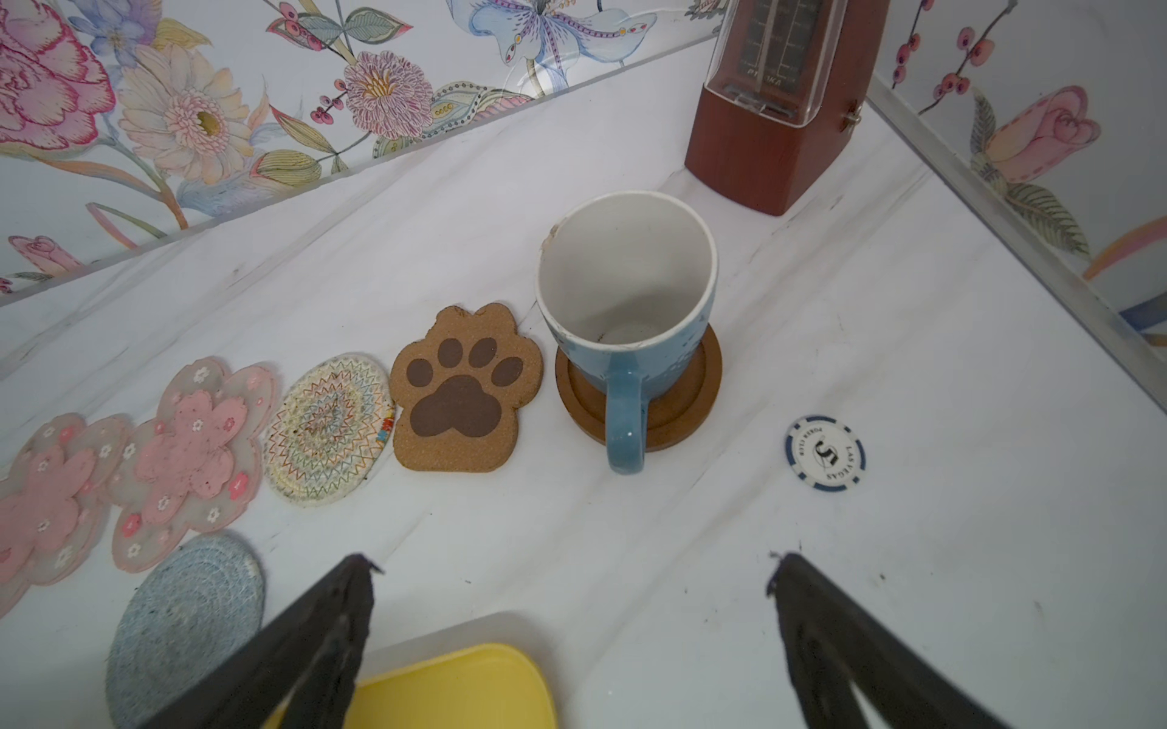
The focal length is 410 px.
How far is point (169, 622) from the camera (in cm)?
26.3
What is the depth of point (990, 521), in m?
0.205
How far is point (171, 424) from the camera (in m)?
0.338
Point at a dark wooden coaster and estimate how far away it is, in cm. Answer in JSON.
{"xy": [679, 410], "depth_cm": 25.3}
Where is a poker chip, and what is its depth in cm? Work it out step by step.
Location: (826, 453)
Edge pixels: (806, 484), (843, 424)
Size in pixels = √((843 − 806)² + (484 − 424)²) = 70 px
Actual size ≈ 4.0 cm
Distance = focal length × actual size ÷ size in pixels = 410 × 4.0 ÷ 70 = 23.4 cm
